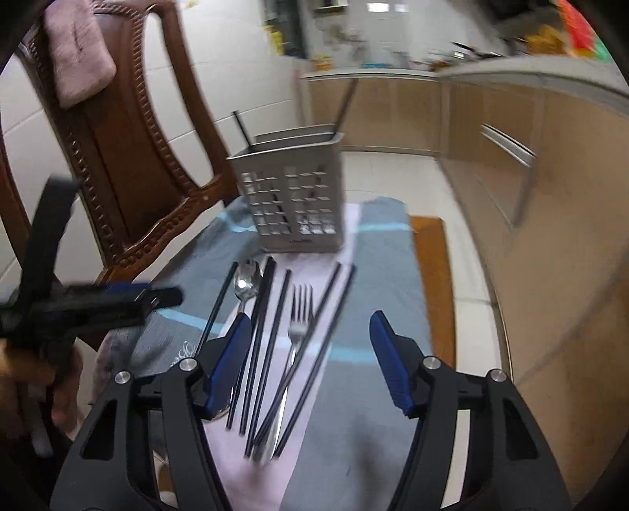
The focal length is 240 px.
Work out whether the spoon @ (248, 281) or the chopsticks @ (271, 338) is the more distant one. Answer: The spoon.
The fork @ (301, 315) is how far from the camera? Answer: 26.7 centimeters.
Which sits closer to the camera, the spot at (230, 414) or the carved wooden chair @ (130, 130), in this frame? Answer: The spot at (230, 414).
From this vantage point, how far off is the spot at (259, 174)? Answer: 29.1 centimeters.
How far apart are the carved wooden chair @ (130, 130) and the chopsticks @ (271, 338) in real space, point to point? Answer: 35.2 centimeters.
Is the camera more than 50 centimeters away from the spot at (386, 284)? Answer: No.
